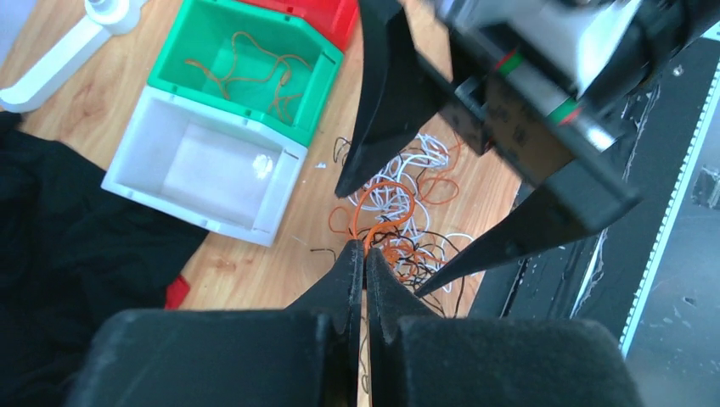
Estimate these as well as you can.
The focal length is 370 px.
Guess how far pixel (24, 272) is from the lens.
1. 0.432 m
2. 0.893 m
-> 1
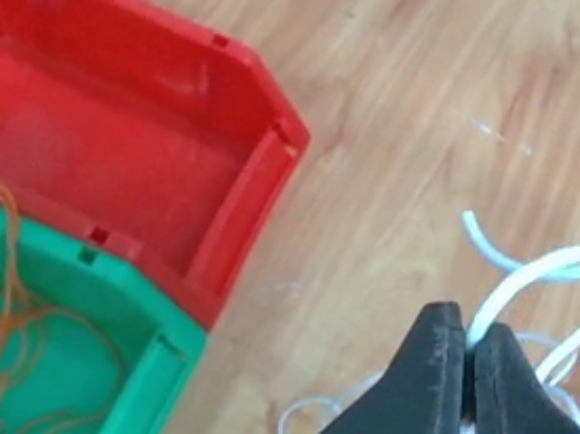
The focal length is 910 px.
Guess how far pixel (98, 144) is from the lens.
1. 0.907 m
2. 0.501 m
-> 2
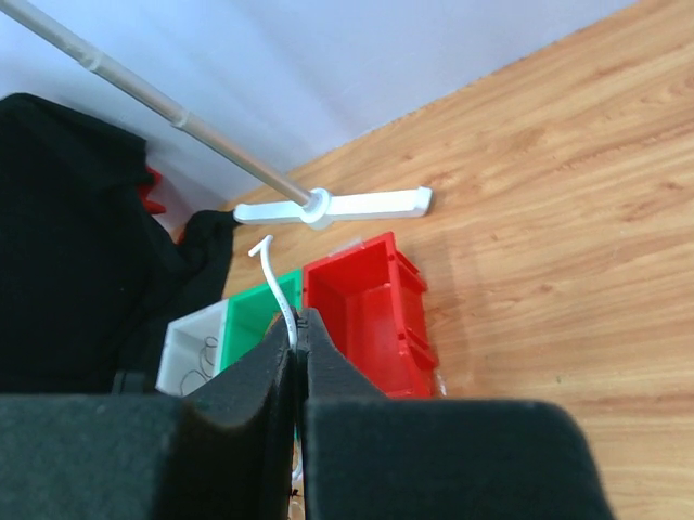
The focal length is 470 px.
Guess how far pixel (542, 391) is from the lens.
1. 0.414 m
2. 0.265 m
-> 1
